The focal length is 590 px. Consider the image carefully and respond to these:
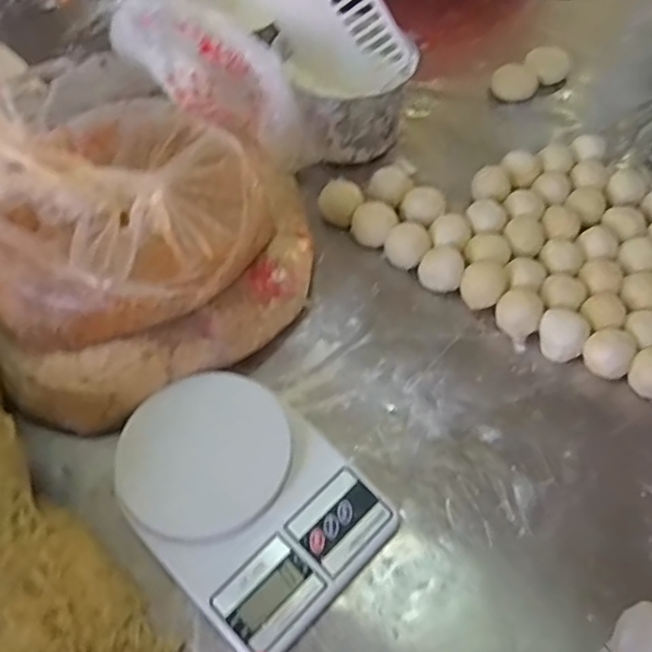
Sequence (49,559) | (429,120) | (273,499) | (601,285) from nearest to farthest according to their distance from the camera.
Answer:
(49,559) → (273,499) → (601,285) → (429,120)

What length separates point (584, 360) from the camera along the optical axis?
1.707ft

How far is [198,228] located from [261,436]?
0.561 feet

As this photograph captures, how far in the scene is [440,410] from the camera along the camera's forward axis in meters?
0.52

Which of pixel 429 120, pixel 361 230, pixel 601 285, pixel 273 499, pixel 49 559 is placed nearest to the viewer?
pixel 49 559

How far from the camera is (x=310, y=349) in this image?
55.5cm

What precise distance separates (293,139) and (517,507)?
42.6 cm

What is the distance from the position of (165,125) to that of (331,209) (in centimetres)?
17.4

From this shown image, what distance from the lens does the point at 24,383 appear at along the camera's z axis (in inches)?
19.55

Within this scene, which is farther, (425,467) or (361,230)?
(361,230)

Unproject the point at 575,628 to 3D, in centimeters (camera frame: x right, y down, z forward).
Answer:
(18.2, 22.1, 40.3)

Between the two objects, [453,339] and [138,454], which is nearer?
[138,454]

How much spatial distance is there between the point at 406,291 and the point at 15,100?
0.44m

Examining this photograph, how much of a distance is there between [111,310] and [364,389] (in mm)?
220

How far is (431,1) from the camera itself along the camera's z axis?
881 millimetres

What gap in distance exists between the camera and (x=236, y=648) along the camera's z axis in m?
0.41

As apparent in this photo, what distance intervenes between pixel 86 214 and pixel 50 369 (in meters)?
0.12

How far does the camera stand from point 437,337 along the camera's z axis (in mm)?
558

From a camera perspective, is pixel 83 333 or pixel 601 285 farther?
pixel 601 285

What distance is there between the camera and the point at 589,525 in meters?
0.45

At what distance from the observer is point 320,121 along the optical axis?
634 mm

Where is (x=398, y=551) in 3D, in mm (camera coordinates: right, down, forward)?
(57, 178, 447)

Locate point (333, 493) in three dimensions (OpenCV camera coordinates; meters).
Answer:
(0.006, 0.133, 0.457)
